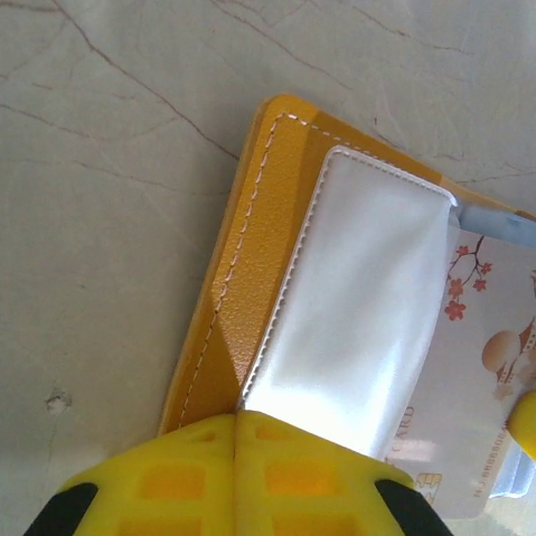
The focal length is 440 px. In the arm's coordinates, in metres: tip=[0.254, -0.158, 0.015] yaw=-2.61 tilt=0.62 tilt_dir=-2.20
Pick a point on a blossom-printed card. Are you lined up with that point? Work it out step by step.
Blossom-printed card: at (511, 298)
Spot straight below the gripper: (224, 428)
Error right in the picture ~ 0.081 m
Error up in the picture ~ 0.020 m
Picture right, in the arm's axes = (cos(yaw), sin(yaw)) = (cos(-2.61), sin(-2.61)) = (-0.862, -0.507)
Picture up, in the arm's axes = (-sin(yaw), cos(yaw)) = (0.507, -0.862)
Move = error right * picture right + error up * picture up = 0.081 * (-0.862, -0.507) + 0.020 * (0.507, -0.862) = (-0.060, -0.058) m
New position = tip + move = (0.254, -0.158) + (-0.060, -0.058) = (0.194, -0.216) m
Length of the move = sqrt((-0.060)**2 + (-0.058)**2) = 0.083 m
Lined up (within 0.02 m)? 0.083 >= 0.02, so no
